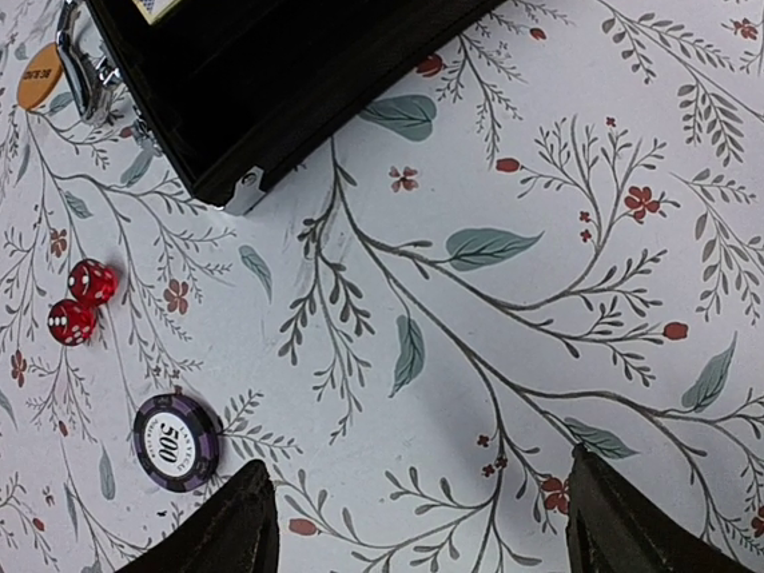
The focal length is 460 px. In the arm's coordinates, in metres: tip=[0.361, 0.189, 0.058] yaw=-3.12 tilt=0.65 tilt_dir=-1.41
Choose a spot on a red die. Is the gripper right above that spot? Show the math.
Red die: at (71, 322)
Spot straight below the gripper: (439, 437)
Gap right in the picture: about -0.156 m
Gap up in the picture: about 0.037 m
Picture right, in the arm's axes = (cos(yaw), sin(yaw)) = (cos(-3.12), sin(-3.12)) = (-1.000, -0.022)
Picture up, in the arm's axes = (-sin(yaw), cos(yaw)) = (0.022, -1.000)
Move = gap right * picture right + gap up * picture up = -0.156 * (-1.000, -0.022) + 0.037 * (0.022, -1.000) = (0.157, -0.034) m
New position = tip + move = (0.361, 0.189) + (0.157, -0.034) = (0.518, 0.155) m
Length of the move = sqrt(0.157^2 + (-0.034)^2) = 0.161 m
Lined up (within 0.02 m)? 0.161 >= 0.02, so no
